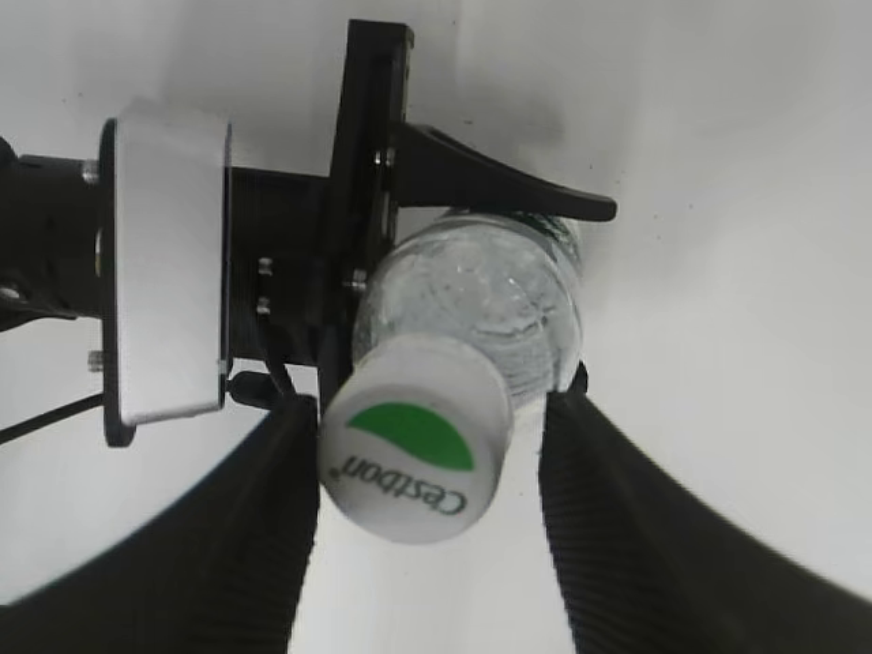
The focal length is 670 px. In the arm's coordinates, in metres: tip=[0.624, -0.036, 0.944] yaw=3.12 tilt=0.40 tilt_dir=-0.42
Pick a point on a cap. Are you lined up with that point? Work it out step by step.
Cap: at (412, 458)
Going straight down, the gripper lands at: (432, 442)
Gap right in the image ≈ 0.004 m
Gap up in the image ≈ 0.007 m, after correcting for the viewing angle (in raw pixels, the point is below the landing spot)
Image right, in the arm's axes = (cos(yaw), sin(yaw)) = (cos(3.12), sin(3.12)) = (-1.000, 0.022)
Image up, in the arm's axes = (-sin(yaw), cos(yaw)) = (-0.022, -1.000)
Move = gap right × image right + gap up × image up = 0.004 × (-1.000, 0.022) + 0.007 × (-0.022, -1.000) = (-0.004, -0.007) m
Goal = tip + move = (0.624, -0.036) + (-0.004, -0.007) = (0.620, -0.043) m
Length of the move = √((-0.004)² + (-0.007)²) = 0.008 m
Lined up (within 0.02 m)? 0.008 < 0.02, so yes
